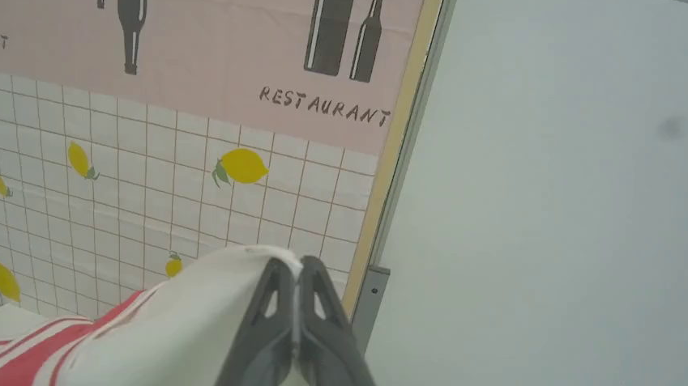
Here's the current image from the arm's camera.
1. Say the depth of the point at (686, 342).
A: 0.765 m
B: 1.237 m
A
2. The point at (283, 37) is how far from the point at (439, 246)?
A: 0.252 m
B: 0.074 m
C: 0.465 m
D: 0.137 m
C
3. Find the distance between the point at (422, 303) and the camera.
A: 0.505 m
B: 0.810 m
B
4. How far is the point at (440, 219) from me, looking through this camera?
A: 0.501 m
B: 0.758 m
C: 0.332 m
B
